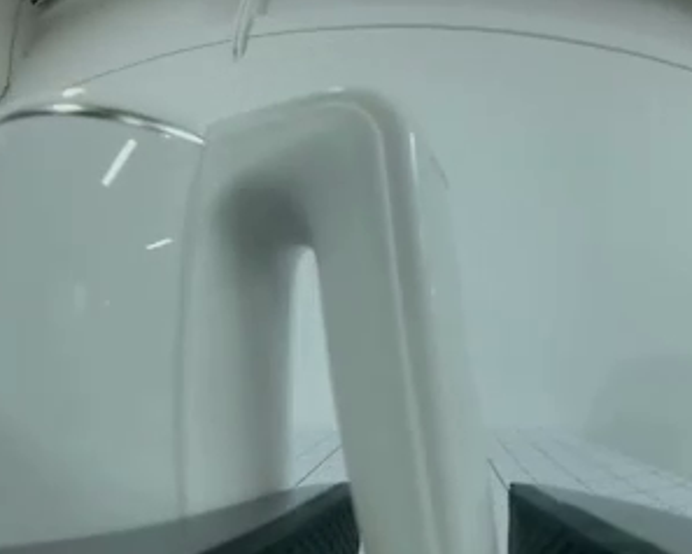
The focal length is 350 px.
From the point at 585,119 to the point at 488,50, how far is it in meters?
0.41

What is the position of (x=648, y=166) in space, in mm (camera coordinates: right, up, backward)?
(936, 387, -843)

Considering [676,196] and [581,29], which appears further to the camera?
[581,29]

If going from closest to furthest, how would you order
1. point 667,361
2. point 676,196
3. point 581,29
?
point 667,361 < point 676,196 < point 581,29

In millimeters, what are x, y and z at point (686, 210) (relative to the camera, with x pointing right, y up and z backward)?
(1048, 246, -784)

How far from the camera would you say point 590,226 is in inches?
32.92

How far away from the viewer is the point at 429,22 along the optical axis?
44.01 inches

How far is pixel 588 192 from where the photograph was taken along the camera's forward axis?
0.86 m

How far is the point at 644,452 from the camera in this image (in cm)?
64.9

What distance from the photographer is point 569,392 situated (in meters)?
0.74

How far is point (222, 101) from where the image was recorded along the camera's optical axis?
1.18m

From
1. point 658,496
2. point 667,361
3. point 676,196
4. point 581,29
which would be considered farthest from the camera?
point 581,29

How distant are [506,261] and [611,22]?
119.6 centimetres

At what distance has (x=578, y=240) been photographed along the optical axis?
833 mm

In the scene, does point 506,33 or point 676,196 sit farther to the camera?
point 506,33

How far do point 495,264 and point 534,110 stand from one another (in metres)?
0.54

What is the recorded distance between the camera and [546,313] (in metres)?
0.81

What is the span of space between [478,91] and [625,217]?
0.60 meters

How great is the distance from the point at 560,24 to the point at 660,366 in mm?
1282

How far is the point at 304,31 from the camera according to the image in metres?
1.20

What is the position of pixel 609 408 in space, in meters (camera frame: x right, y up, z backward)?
(0.676, -0.340, -0.707)

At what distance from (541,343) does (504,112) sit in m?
0.71
